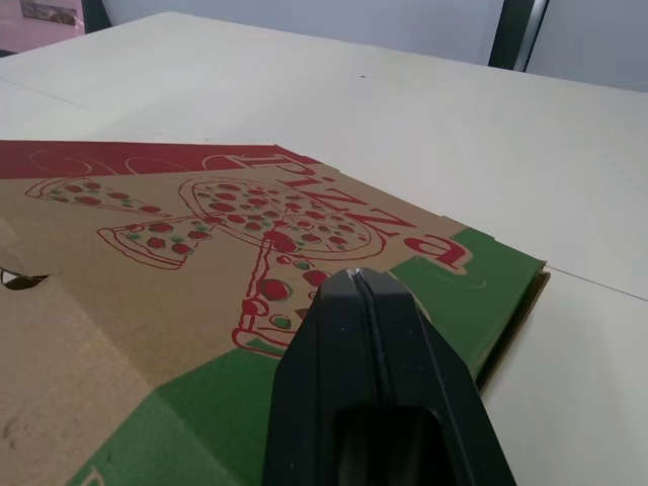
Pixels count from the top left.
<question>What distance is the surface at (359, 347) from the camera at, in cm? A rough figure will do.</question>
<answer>Roughly 7 cm from the viewpoint.</answer>
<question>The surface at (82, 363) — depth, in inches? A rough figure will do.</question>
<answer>I'd estimate 3 in.</answer>
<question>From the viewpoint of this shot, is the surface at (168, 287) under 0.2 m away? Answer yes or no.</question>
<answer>Yes.</answer>
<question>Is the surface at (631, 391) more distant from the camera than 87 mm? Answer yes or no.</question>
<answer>Yes.</answer>
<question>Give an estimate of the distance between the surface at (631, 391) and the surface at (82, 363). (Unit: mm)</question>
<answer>They're about 257 mm apart.</answer>
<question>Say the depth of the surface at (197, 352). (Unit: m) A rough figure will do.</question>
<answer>Somewhere near 0.09 m.</answer>
